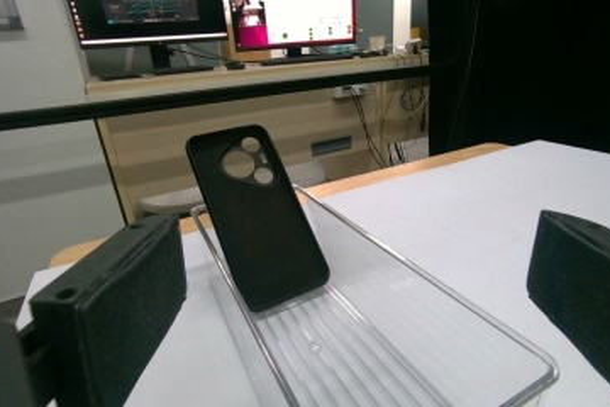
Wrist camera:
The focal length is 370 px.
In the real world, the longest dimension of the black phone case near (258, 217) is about 16.5 centimetres.
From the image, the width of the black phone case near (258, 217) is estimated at 7.7 centimetres.
